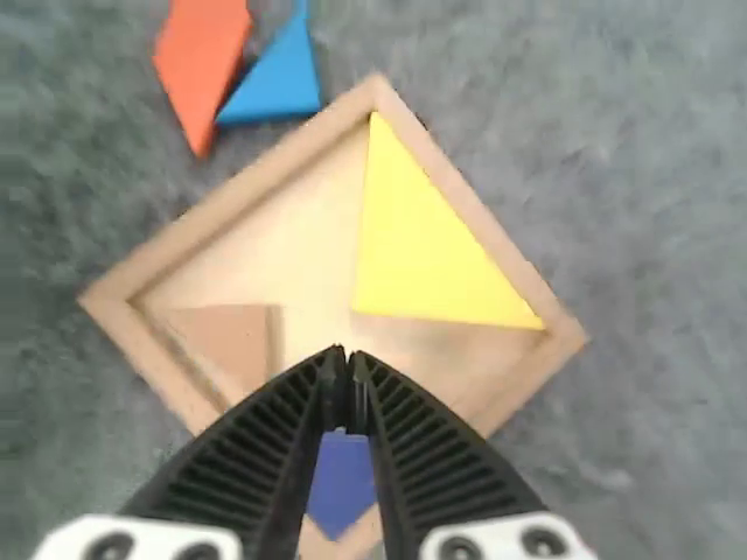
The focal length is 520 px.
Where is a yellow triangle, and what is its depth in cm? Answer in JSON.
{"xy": [419, 245], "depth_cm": 18.9}
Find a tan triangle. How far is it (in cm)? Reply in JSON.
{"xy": [228, 331], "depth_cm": 18.3}
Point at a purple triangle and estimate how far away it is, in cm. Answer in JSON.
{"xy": [339, 485], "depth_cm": 18.2}
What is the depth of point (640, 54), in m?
0.224
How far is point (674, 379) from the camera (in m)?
0.218
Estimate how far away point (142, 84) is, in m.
0.184
